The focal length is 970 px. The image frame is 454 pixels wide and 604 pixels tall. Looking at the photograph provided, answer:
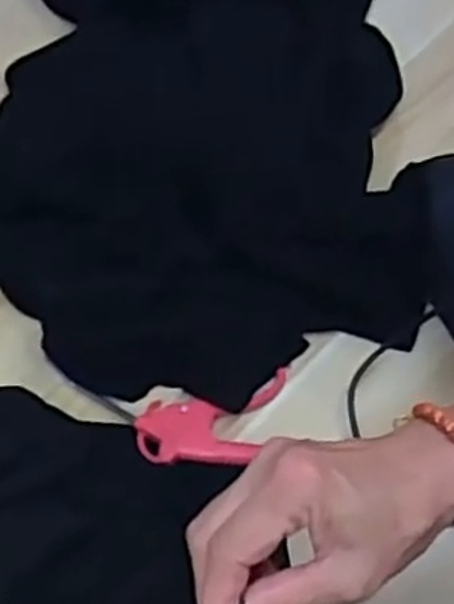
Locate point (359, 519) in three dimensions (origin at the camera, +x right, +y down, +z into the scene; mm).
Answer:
(55, 90, 395)

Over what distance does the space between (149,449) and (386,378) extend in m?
0.19

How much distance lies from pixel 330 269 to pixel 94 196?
0.22 metres

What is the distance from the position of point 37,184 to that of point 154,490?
1.012 ft

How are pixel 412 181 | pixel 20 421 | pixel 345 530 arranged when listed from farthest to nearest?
pixel 412 181, pixel 20 421, pixel 345 530

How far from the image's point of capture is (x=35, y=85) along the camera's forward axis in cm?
92.0

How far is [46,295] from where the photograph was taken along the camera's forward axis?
31.07 inches

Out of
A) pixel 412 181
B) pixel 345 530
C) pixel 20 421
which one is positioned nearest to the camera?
pixel 345 530

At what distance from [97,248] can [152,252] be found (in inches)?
1.86

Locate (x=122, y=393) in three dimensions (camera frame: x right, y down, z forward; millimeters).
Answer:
(-83, 74, 773)

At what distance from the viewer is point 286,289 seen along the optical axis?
771 millimetres

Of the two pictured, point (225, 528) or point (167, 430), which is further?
point (167, 430)

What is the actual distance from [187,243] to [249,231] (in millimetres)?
52

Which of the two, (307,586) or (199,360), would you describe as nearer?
(307,586)

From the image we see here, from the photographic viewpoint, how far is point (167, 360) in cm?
76.9

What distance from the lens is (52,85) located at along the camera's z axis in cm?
91.7

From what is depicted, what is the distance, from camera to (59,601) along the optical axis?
0.65 m

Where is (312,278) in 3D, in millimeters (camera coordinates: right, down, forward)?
(68, -18, 772)

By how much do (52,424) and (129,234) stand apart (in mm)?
173

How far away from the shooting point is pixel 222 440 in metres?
0.74

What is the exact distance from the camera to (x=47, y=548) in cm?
65.5

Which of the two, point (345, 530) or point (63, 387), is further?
point (63, 387)

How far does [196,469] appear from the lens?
72.1 centimetres
